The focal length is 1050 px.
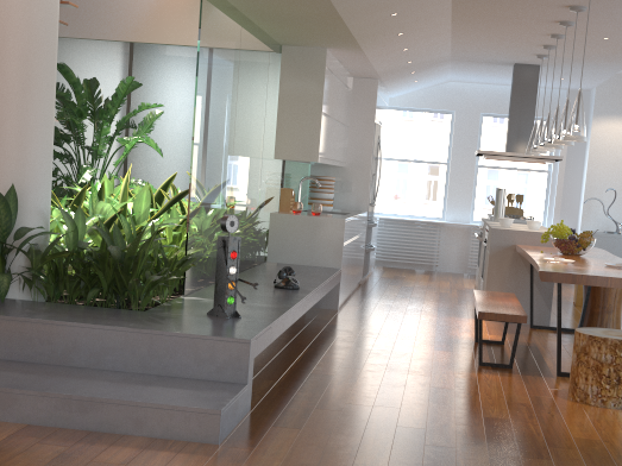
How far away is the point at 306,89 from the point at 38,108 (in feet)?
12.5

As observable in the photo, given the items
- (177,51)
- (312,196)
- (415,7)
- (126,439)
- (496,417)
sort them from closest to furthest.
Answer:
1. (126,439)
2. (496,417)
3. (415,7)
4. (177,51)
5. (312,196)

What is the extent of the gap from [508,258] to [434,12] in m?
2.37

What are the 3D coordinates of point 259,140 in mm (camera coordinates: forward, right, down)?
(8685, -415, -745)

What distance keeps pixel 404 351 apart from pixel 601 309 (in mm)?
2502

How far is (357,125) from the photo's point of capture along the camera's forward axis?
38.6 ft

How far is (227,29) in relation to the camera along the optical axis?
7.18m

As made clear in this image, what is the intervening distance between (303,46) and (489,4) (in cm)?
195

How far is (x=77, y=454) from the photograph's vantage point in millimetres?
4178

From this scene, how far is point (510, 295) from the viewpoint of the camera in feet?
26.2

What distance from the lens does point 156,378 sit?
5.04m

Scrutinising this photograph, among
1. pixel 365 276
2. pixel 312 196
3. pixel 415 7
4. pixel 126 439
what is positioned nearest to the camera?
pixel 126 439

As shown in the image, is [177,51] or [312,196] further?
[312,196]

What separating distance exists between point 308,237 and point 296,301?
8.83 ft

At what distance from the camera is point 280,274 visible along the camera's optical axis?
7.34 m

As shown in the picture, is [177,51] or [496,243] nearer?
[496,243]

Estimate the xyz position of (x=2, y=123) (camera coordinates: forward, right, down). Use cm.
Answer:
(583, -167, -59)

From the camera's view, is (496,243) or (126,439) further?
(496,243)

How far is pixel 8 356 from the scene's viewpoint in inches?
205

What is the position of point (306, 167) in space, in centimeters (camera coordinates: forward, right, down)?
(1157, -5, -71)

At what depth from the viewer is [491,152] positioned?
1124 centimetres

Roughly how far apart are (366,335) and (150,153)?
3.35 metres

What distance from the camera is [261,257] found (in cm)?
918
